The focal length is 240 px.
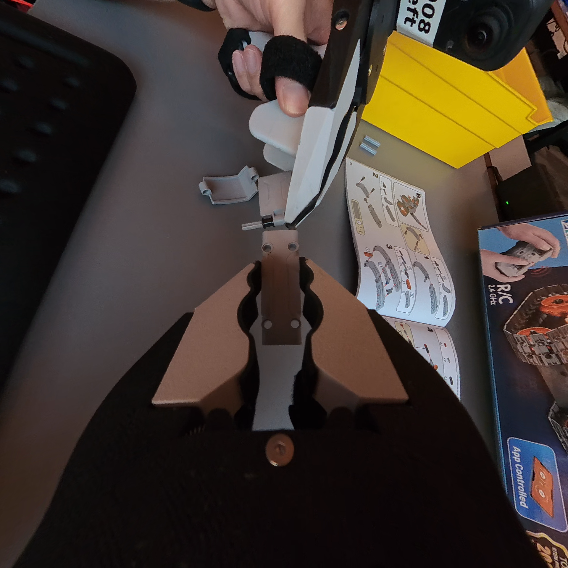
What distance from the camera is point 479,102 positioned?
0.269 metres

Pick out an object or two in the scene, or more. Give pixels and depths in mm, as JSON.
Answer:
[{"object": "yellow bin", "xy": [445, 101], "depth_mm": 274}, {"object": "open instruction booklet", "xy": [399, 255], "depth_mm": 243}, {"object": "printed product box", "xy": [528, 338], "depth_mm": 222}, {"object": "loose grey bracket", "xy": [229, 190], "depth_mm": 201}, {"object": "small axle pin", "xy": [261, 223], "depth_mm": 163}, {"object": "table", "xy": [123, 245], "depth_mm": 159}]

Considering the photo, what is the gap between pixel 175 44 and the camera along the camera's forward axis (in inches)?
8.76

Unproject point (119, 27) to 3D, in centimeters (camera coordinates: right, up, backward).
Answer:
(-14.0, 21.9, -20.4)

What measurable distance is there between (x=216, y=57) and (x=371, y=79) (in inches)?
6.60

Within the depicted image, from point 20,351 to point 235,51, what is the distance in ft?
0.757

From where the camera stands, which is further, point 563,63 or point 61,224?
point 563,63

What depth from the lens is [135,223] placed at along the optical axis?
16.5 cm

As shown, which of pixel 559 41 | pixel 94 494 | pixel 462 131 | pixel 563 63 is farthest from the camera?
pixel 559 41

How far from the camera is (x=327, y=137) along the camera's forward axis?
13.6 centimetres

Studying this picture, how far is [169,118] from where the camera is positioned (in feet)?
0.650

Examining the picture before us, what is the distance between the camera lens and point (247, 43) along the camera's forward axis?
0.565 feet

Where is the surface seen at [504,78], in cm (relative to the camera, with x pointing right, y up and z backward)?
(30.9, 28.8, -33.4)

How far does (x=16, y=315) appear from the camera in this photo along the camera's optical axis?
0.120 metres

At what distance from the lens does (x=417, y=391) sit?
6.5 cm

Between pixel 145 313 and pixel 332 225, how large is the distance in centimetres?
17.8

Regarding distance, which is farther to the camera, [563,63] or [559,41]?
[559,41]

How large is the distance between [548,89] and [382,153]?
99.33 inches
